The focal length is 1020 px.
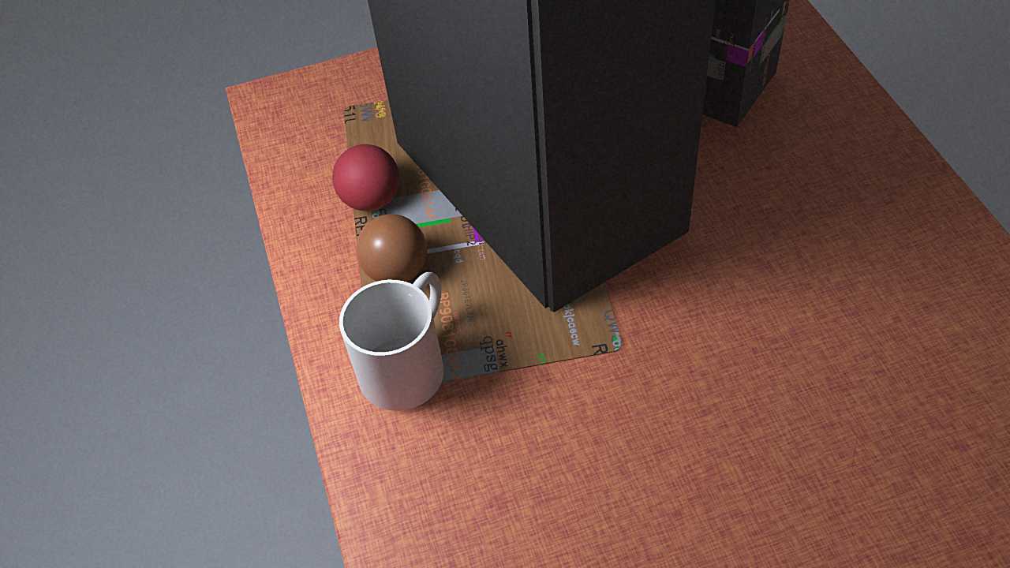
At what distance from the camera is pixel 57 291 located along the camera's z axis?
1888mm

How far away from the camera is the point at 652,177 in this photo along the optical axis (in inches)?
35.13

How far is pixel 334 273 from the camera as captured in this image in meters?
0.996

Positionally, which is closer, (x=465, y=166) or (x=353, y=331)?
(x=353, y=331)

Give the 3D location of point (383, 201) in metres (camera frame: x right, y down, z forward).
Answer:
(-0.120, -0.082, 1.012)

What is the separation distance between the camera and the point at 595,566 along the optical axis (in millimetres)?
800

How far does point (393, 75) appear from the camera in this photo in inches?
39.18

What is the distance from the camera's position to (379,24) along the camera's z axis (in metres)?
0.956

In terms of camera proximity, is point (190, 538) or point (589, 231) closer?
point (589, 231)

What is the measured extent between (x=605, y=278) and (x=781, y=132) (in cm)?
27.1

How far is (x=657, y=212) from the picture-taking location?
3.076ft

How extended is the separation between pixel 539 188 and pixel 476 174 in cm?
12.2

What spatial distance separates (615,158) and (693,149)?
0.324 ft

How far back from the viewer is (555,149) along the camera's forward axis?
0.786m

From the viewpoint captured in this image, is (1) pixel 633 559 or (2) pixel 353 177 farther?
(2) pixel 353 177

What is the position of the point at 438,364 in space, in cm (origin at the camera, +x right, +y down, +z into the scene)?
(-5.8, 7.0, 88.9)

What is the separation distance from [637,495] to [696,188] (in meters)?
0.344
